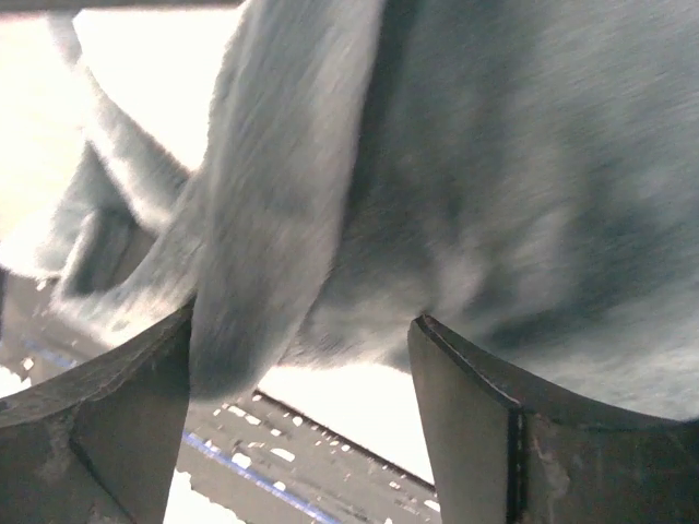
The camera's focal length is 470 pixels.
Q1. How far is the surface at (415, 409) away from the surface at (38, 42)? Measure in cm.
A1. 28

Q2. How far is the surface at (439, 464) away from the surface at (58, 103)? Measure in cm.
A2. 26

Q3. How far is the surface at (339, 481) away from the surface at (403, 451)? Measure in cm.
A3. 5

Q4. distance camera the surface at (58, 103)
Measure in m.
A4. 0.25

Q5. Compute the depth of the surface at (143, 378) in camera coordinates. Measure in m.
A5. 0.10

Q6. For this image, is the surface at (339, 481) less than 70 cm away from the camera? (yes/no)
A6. yes

